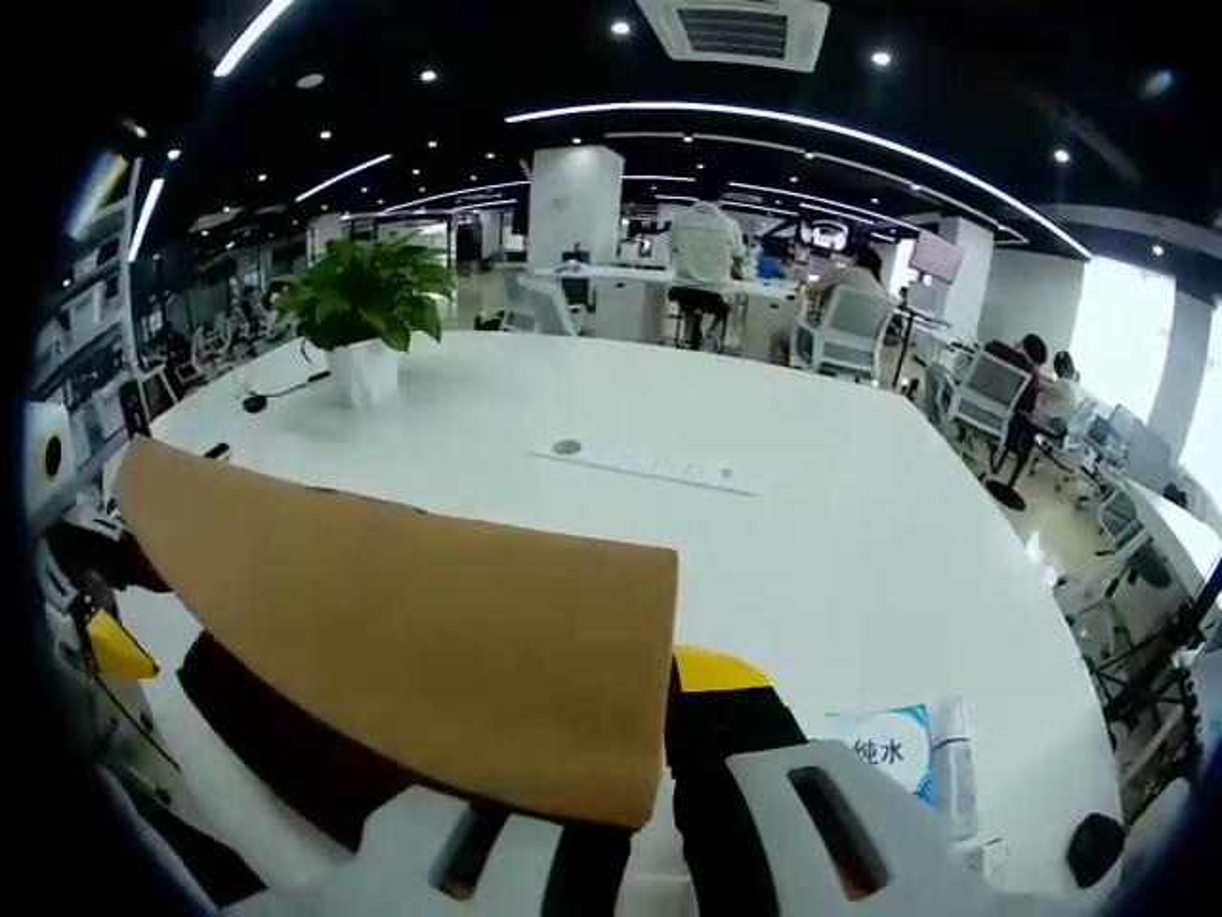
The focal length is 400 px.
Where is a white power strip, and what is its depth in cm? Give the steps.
Position in the image: (711, 476)
Edge pixels: (546, 447), (745, 481)
Size in pixels = √((745 − 546)² + (481 − 447)²) = 202 px
Actual size ≈ 26.5 cm
Distance = focal length × actual size / size in pixels = 400 × 26.5 / 202 = 52.5 cm
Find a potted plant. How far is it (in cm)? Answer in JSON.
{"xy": [358, 304], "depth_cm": 50.2}
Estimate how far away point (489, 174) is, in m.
4.670
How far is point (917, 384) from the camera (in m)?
2.854
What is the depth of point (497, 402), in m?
0.653
